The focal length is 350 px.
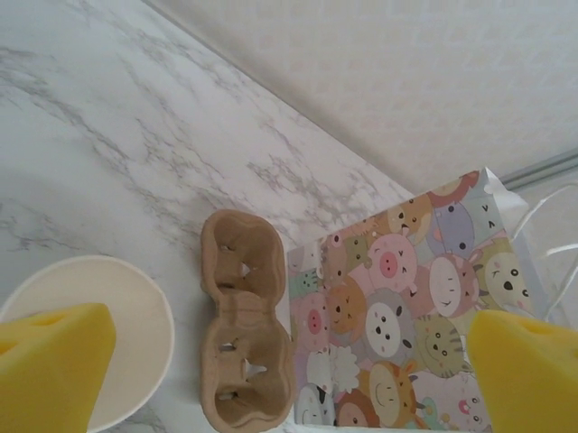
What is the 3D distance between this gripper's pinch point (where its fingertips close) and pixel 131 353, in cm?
14.3

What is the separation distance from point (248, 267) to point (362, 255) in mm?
131

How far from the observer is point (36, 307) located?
0.174 metres

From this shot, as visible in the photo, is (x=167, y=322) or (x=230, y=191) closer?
(x=167, y=322)

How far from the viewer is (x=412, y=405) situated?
1.008ft

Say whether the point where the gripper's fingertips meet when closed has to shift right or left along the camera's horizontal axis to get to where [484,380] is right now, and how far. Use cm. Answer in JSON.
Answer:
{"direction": "right", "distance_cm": 4.8}

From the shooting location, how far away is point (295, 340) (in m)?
0.432

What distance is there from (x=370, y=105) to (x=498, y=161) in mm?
348

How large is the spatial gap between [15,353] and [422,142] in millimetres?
760

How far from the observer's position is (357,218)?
64.5 centimetres

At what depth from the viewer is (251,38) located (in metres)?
0.536

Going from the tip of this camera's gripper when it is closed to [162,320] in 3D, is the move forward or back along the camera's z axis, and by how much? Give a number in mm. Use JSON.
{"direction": "forward", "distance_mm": 115}

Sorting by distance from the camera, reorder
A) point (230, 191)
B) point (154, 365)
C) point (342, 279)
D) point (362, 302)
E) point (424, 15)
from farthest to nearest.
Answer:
point (424, 15)
point (230, 191)
point (342, 279)
point (362, 302)
point (154, 365)

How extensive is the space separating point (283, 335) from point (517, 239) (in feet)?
0.782

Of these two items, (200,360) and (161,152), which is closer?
(200,360)

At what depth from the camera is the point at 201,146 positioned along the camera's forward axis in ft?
1.464

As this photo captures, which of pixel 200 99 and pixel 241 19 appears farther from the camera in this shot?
pixel 241 19

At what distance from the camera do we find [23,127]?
310 millimetres

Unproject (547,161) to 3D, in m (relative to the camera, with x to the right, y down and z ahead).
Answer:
(0.566, -0.118, 0.761)

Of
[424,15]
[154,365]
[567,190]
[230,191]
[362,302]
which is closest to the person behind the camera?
[154,365]

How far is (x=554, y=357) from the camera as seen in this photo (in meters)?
0.067

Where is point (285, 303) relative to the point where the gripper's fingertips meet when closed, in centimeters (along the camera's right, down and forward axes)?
(-0.4, 8.4, 35.9)

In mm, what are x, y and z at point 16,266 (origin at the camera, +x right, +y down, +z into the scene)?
(-211, 40, 272)

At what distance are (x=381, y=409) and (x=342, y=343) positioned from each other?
72mm

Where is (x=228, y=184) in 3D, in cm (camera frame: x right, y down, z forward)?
(-7.7, -3.9, 45.5)

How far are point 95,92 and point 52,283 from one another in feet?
0.866

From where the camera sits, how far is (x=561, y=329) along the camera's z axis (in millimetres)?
78
